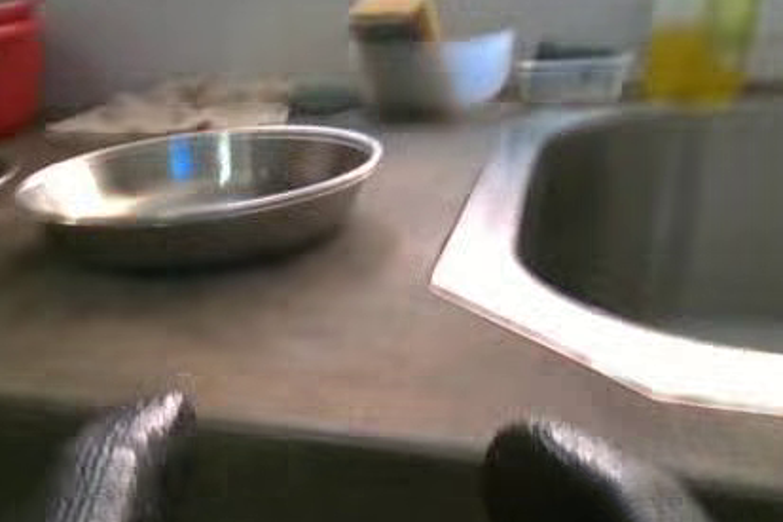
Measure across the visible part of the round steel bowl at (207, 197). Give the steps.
Physical size ≈ 13.7 cm
Edges: (30, 214), (360, 184)
Size in the image = √((360 - 30)² + (214 - 184)²) = 331 px
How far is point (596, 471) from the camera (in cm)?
7.9
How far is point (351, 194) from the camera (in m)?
0.322
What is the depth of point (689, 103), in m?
0.574
